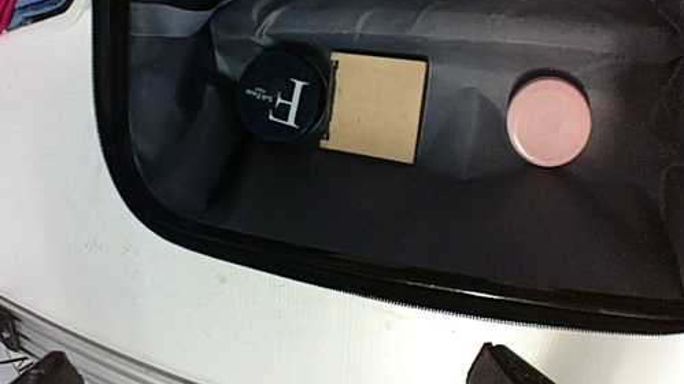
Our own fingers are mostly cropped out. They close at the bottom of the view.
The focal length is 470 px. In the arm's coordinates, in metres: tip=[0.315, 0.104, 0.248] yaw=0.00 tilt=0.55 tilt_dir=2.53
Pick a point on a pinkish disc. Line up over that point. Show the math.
Pinkish disc: at (548, 113)
Going straight down, the gripper lands at: (435, 177)
Error right in the picture ≈ 0.071 m
Error up in the picture ≈ 0.044 m
Picture right, in the arm's axes = (cos(yaw), sin(yaw)) = (cos(0.00), sin(0.00)) = (1.000, 0.000)
Picture up, in the arm's axes = (-sin(yaw), cos(yaw)) = (0.000, 1.000)
Move = error right · picture right + error up · picture up = 0.071 · (1.000, 0.000) + 0.044 · (0.000, 1.000) = (0.071, 0.044) m
Goal = tip + move = (0.315, 0.104) + (0.071, 0.044) = (0.386, 0.148) m
Distance to move = √(0.071² + 0.044²) = 0.084 m
Lined up already (within 0.02 m)? 0.084 ≥ 0.02, so no
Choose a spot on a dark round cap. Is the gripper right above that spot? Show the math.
Dark round cap: at (283, 88)
Going straight down, the gripper lands at: (435, 177)
Error right in the picture ≈ -0.105 m
Error up in the picture ≈ 0.055 m
Picture right, in the arm's axes = (cos(yaw), sin(yaw)) = (cos(0.00), sin(0.00)) = (1.000, 0.000)
Picture up, in the arm's axes = (-sin(yaw), cos(yaw)) = (0.000, 1.000)
Move = error right · picture right + error up · picture up = -0.105 · (1.000, 0.000) + 0.055 · (0.000, 1.000) = (-0.105, 0.055) m
Goal = tip + move = (0.315, 0.104) + (-0.105, 0.055) = (0.210, 0.159) m
Distance to move = √((-0.105)² + 0.055²) = 0.119 m
Lined up (within 0.02 m)? 0.119 ≥ 0.02, so no
